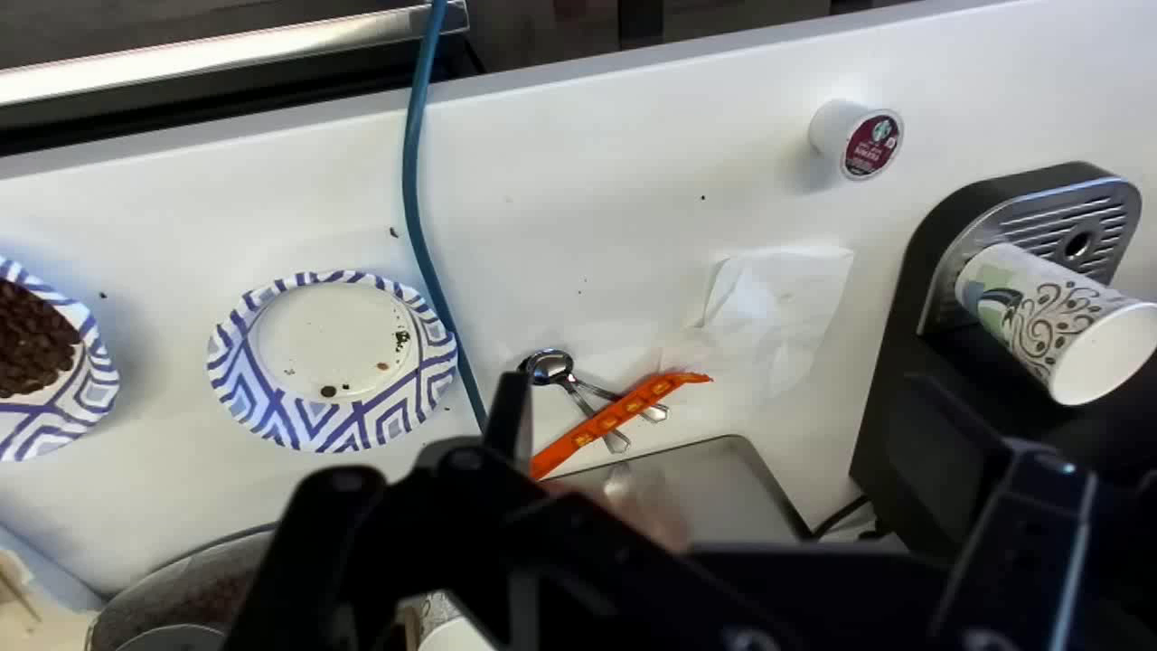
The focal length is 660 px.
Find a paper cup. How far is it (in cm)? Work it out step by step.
Location: (1070, 326)
Opposite edges: (1031, 373), (1074, 272)
Size in the image = sqrt((1074 - 1031)^2 + (373 - 272)^2) = 110 px
Real size: about 7.9 cm
Distance = focal length * real size / size in the image = 660 * 7.9 / 110 = 47.4 cm
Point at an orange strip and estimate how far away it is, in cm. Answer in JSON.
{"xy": [664, 382], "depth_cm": 55.6}
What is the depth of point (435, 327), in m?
0.435
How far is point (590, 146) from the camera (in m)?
0.431
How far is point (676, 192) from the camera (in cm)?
46.8
